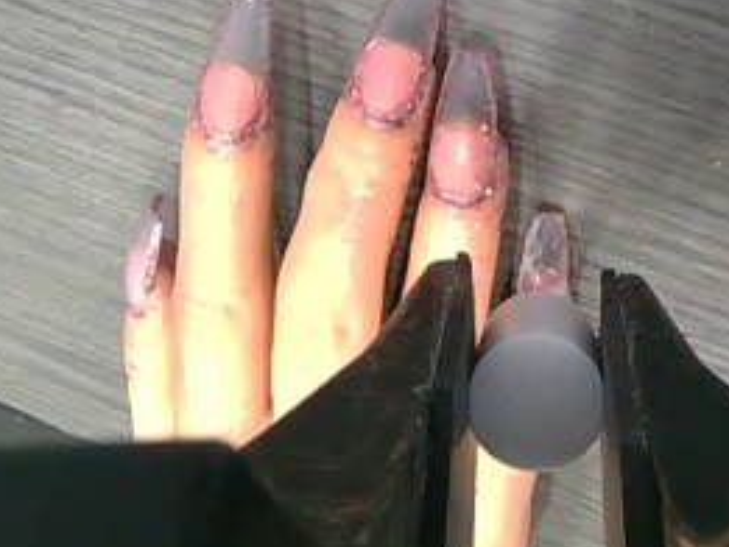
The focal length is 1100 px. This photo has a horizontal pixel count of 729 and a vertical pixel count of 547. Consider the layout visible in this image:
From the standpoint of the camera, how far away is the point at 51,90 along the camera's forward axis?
20.9cm

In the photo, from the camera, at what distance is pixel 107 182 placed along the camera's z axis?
221 millimetres

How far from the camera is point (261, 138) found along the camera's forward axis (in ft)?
0.556

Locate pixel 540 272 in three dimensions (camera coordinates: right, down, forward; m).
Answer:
(0.028, 0.000, 0.172)

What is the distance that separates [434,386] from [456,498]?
1.5cm

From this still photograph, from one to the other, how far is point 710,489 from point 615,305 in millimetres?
51

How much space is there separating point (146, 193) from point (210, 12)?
51mm

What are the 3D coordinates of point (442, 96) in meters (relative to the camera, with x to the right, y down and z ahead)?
(0.011, -0.026, 0.157)

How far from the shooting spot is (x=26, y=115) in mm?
218

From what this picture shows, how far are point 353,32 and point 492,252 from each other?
40mm

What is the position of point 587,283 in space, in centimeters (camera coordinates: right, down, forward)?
(3.6, 0.2, 17.7)

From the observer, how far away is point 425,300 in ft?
0.424

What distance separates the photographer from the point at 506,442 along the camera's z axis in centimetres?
12.5

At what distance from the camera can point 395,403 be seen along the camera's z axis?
0.097m

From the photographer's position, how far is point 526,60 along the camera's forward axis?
152mm

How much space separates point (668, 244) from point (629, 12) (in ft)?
0.131

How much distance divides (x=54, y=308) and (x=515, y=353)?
165 mm

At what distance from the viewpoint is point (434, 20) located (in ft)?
0.499
